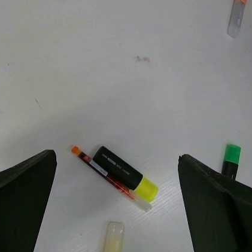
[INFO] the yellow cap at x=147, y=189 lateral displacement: 3.6 cm right
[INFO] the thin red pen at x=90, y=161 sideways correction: 4.1 cm left
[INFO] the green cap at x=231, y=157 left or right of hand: right
